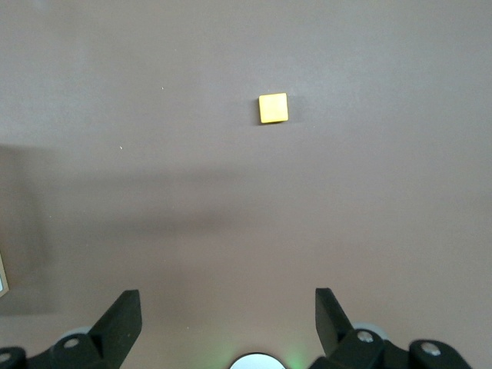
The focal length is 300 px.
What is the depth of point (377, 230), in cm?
64.0
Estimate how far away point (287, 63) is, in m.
0.57
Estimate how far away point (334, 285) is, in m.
0.67
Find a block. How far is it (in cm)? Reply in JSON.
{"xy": [274, 111], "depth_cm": 55.9}
